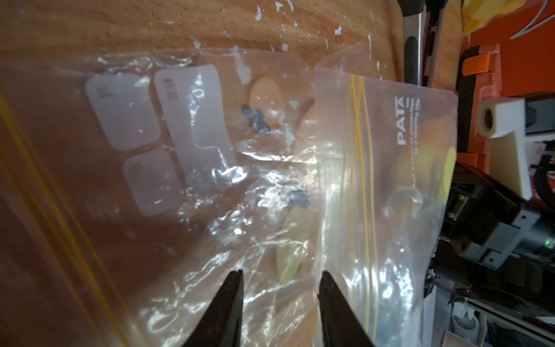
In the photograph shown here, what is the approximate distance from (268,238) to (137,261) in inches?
2.89

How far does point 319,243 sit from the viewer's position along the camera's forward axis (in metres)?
0.17

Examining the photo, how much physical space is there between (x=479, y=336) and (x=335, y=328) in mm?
913

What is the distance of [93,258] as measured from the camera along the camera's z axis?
0.276 ft

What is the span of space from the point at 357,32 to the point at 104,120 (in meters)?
0.20

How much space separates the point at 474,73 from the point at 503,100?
1.055 feet

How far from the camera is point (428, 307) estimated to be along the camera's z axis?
1.452 ft

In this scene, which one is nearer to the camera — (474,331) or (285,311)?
(285,311)

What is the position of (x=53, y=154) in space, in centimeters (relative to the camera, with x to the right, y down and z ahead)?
(-7.9, -0.6, 7.4)

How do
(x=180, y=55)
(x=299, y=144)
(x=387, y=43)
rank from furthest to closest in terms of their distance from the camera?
(x=387, y=43) > (x=299, y=144) > (x=180, y=55)

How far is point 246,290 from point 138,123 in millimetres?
108

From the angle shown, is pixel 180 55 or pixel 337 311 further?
pixel 180 55

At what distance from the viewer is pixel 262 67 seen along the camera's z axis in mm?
123

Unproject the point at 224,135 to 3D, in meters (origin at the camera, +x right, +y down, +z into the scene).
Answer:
(-0.029, -0.020, 0.113)

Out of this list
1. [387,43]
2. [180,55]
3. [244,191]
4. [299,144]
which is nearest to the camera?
[180,55]

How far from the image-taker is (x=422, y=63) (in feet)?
0.76

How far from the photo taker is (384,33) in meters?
0.21

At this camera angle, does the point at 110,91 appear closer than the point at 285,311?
Yes

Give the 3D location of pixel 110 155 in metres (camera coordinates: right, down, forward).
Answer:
(-0.067, -0.007, 0.084)

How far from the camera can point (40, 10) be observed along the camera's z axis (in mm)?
68

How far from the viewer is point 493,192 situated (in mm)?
196

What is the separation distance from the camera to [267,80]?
126 mm

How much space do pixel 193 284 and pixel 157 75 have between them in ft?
0.32
